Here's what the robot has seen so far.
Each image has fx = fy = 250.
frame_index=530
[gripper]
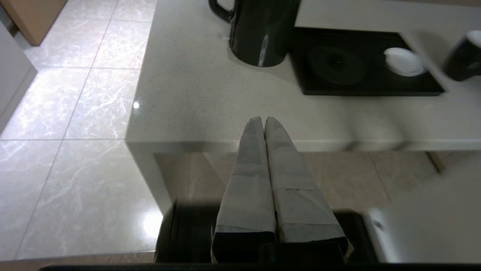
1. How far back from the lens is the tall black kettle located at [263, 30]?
0.495 metres.
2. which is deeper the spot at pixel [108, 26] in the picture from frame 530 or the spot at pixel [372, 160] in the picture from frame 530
The spot at pixel [108, 26] in the picture from frame 530.
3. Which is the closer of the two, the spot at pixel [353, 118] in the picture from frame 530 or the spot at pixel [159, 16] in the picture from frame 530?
The spot at pixel [353, 118] in the picture from frame 530.
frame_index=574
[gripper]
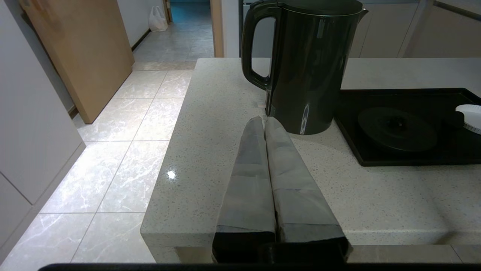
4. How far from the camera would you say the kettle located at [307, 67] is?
0.399 metres.
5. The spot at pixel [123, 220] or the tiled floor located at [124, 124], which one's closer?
The spot at pixel [123, 220].
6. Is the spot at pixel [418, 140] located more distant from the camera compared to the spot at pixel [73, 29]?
Nope.
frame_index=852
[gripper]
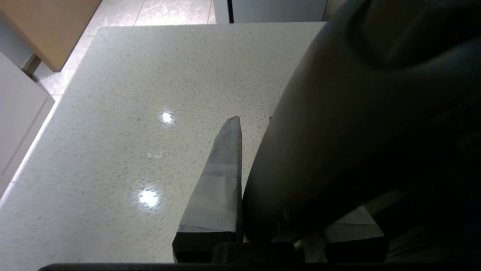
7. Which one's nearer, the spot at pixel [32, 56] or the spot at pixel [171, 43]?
The spot at pixel [171, 43].
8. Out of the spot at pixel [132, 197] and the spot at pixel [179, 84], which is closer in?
The spot at pixel [132, 197].
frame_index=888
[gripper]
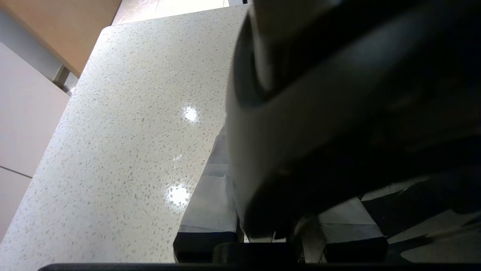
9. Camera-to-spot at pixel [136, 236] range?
0.255 metres.
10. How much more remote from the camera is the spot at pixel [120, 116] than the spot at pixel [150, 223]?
0.087 metres.
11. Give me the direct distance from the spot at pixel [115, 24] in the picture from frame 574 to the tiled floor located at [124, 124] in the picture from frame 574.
1.191 metres.
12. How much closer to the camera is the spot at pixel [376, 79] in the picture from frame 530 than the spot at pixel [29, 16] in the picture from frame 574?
0.882 metres.
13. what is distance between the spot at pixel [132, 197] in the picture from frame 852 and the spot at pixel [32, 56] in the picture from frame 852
2.035 metres.
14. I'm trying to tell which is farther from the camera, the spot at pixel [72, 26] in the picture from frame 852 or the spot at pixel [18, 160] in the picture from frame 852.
The spot at pixel [72, 26] in the picture from frame 852.
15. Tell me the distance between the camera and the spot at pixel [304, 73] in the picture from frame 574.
0.407 metres.
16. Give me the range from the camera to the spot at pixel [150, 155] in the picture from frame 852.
0.341 metres.
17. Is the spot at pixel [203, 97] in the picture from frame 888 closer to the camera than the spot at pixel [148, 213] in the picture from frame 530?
Yep.
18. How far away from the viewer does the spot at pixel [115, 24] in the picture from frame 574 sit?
2.471 metres.
